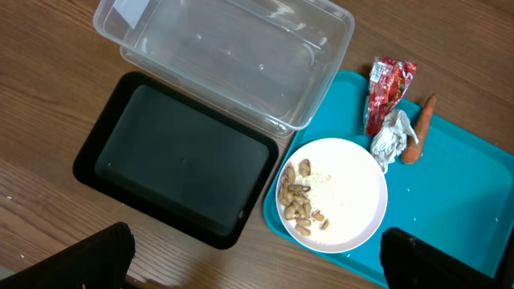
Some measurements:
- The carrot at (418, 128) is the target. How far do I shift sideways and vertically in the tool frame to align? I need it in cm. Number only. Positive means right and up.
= 27.2, -9.3
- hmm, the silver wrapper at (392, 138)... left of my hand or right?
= right
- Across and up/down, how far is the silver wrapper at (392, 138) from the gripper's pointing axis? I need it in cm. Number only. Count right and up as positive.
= 21.8, -10.3
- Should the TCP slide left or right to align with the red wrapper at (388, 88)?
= right
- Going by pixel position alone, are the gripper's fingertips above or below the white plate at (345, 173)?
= below
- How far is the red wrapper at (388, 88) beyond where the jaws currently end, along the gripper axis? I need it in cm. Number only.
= 35.3
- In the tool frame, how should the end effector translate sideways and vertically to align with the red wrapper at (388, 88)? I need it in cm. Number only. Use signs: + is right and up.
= 21.4, -3.1
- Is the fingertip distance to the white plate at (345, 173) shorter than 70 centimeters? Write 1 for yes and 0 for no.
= 1
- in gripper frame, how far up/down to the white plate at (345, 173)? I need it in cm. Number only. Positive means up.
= -16.5
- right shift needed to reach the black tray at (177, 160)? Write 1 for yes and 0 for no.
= 0
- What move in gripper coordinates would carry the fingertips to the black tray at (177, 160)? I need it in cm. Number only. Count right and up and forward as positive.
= -13.1, -13.9, 30.3
